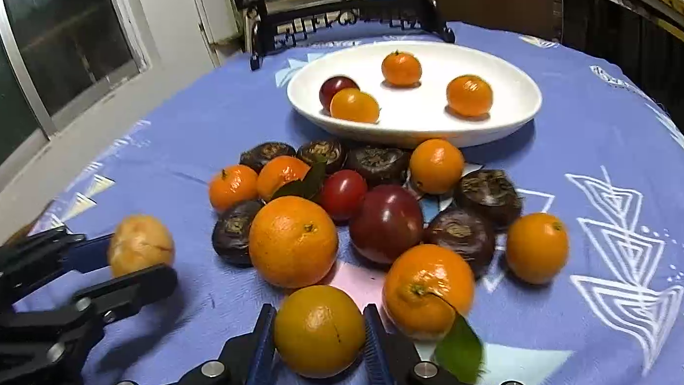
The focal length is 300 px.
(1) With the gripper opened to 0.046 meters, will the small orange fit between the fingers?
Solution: yes
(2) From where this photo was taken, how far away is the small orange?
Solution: 0.105 meters
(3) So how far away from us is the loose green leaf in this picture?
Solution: 0.105 meters
